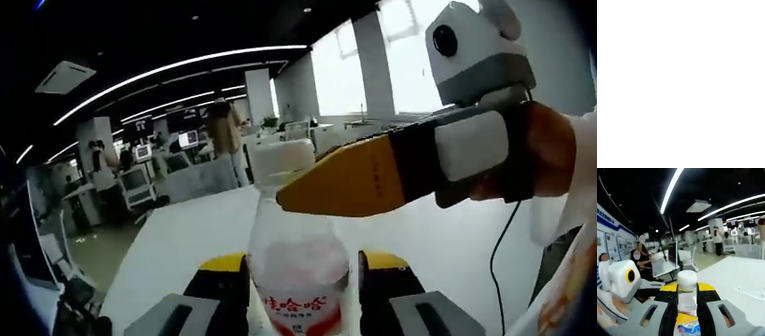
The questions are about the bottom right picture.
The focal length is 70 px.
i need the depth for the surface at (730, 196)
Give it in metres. 2.09
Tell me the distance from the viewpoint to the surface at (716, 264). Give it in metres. 0.84
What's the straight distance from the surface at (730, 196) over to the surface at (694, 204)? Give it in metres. 1.84
